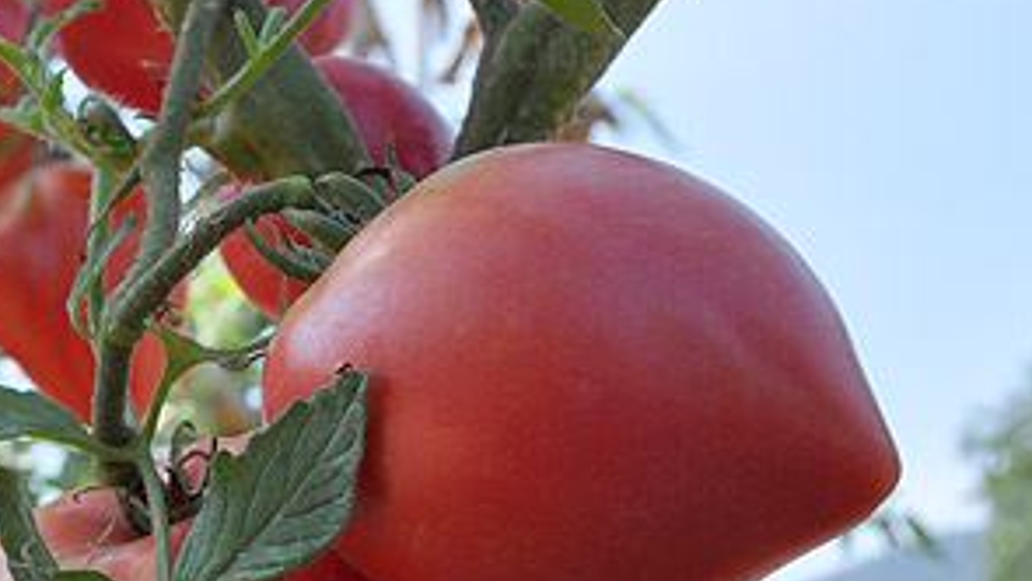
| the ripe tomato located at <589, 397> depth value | 38.5cm |
